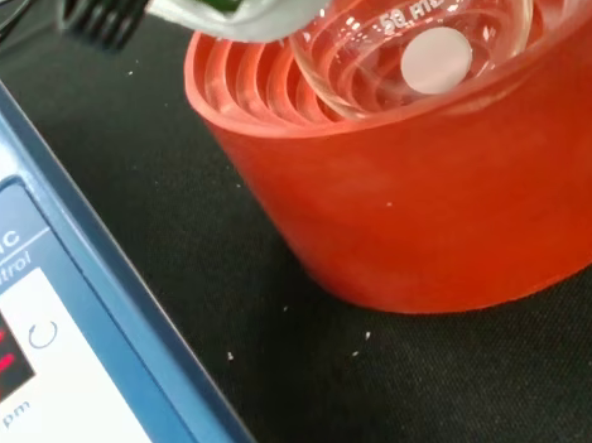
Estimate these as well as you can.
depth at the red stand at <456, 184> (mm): 127
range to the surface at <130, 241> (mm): 213
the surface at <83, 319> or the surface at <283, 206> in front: surface at <83, 319>
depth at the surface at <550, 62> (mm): 117
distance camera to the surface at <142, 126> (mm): 255
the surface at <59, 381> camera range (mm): 114
